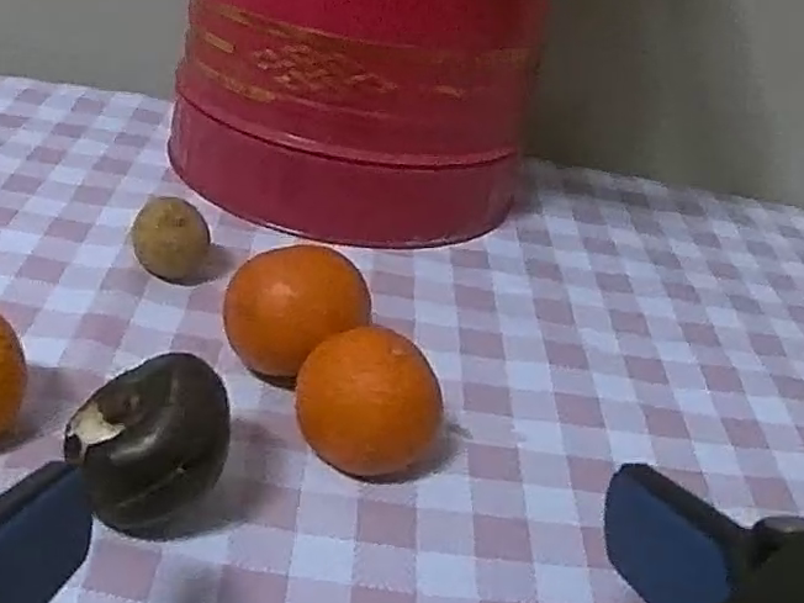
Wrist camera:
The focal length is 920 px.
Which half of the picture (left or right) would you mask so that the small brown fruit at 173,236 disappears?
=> Left.
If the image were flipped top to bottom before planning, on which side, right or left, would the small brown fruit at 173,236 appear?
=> Left.
